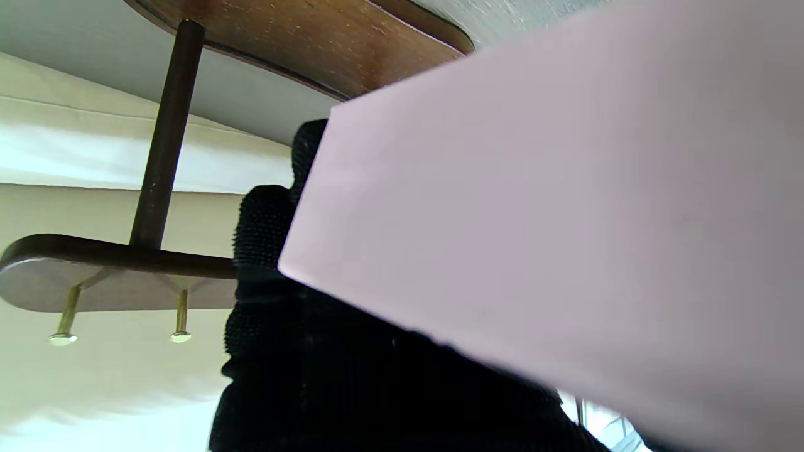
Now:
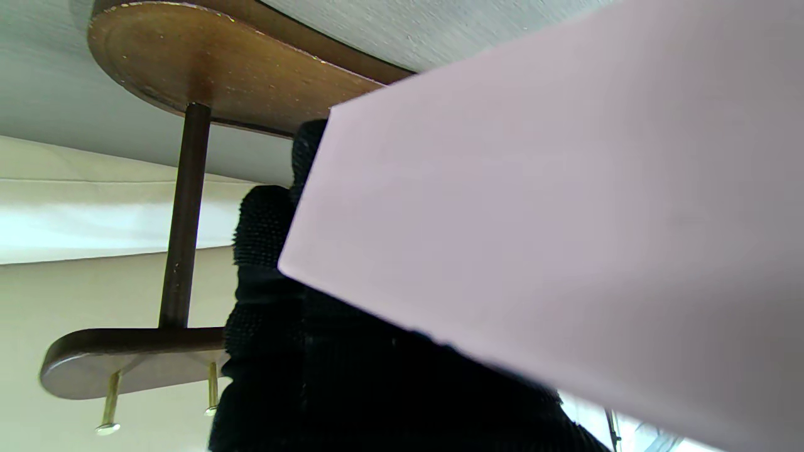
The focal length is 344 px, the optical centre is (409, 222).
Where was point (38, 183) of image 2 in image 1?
[14, 101]
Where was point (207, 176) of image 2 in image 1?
[196, 118]
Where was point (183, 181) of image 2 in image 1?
[166, 106]
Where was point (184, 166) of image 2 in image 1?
[170, 90]
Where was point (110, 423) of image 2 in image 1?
[66, 333]
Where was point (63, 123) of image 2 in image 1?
[45, 35]
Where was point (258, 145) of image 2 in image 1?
[252, 86]
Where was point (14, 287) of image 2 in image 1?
out of view
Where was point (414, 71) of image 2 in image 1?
[424, 8]
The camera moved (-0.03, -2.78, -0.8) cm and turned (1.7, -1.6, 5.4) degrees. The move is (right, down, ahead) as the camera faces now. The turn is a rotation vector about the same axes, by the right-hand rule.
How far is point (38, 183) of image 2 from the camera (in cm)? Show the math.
Match in image 1: (14, 101)
Lens distortion: too large to triangulate
Estimated depth ≈ 31.2 cm
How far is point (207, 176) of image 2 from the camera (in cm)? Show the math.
Match in image 1: (196, 118)
Lens distortion: small
Without the rotation = (196, 118) rotated by (-1.7, 1.6, -5.4) degrees = (203, 150)
Disparity in y = 150 - 176 = -26 px
Pixels from centre = 150 - 222 = -72 px
Depth = (focal length × move down - pixels from centre × move ahead) / disparity = (344 × (-2.78) - (-72) × (-0.8)) / (-26) = (-956.32 - 57.6) / (-26) = -1013.92 / (-26) = 39.0 cm
